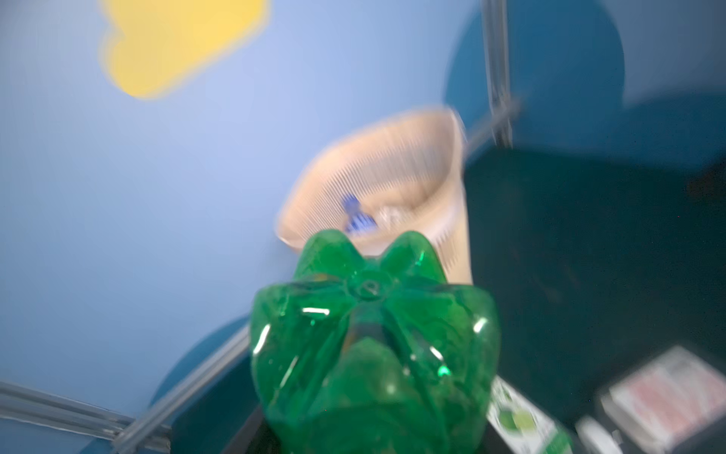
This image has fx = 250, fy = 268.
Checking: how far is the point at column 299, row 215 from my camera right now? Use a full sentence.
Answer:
The point at column 299, row 215 appears at a camera distance of 388 mm.
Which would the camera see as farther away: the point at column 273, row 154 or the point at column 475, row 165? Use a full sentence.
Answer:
Of the point at column 273, row 154 and the point at column 475, row 165, the more remote from the camera is the point at column 475, row 165.
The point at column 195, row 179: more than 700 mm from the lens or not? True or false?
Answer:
False.
